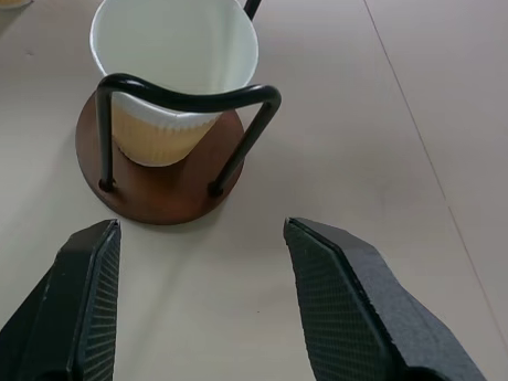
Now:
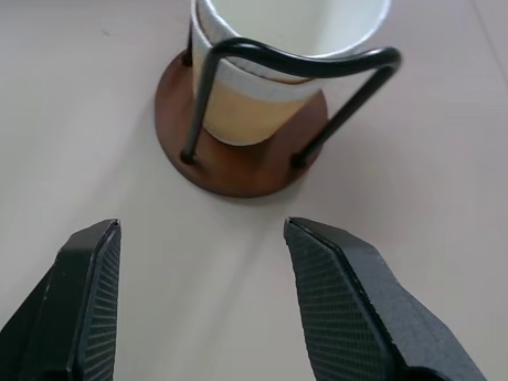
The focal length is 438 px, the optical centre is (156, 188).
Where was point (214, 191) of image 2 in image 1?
[134, 219]
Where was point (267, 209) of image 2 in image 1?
[189, 236]
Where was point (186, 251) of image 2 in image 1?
hidden
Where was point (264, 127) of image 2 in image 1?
[177, 155]
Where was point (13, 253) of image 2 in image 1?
out of view
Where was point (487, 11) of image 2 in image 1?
[395, 44]
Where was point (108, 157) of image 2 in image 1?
[29, 186]
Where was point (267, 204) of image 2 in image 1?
[188, 231]
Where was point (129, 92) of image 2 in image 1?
[52, 120]
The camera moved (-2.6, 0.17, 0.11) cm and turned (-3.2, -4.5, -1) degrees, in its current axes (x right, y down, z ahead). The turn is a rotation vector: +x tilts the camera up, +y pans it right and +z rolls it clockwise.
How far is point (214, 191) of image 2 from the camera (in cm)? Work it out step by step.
In image 1: (134, 219)
Lens distortion: small
With the camera's turn undone = (134, 219) rotated by (3.2, 4.5, 1) degrees = (168, 194)
Parallax in x = 168 - 214 = -46 px
Pixels from centre = 168 - 156 = 12 px
Depth = (focal length * move right - pixels from centre * move ahead) / parallax = (438 * (-2.6) - 12 * 0.11) / (-46) = (-1138.8 - 1.32) / (-46) = -1140.12 / (-46) = 24.8 cm
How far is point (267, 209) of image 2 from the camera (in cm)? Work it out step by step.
In image 1: (189, 236)
Lens distortion: small
With the camera's turn undone = (189, 236) rotated by (3.2, 4.5, 1) degrees = (223, 213)
Parallax in x = 223 - 267 = -44 px
Pixels from centre = 223 - 156 = 67 px
Depth = (focal length * move right - pixels from centre * move ahead) / parallax = (438 * (-2.6) - 67 * 0.11) / (-44) = (-1138.8 - 7.37) / (-44) = -1146.17 / (-44) = 26.0 cm
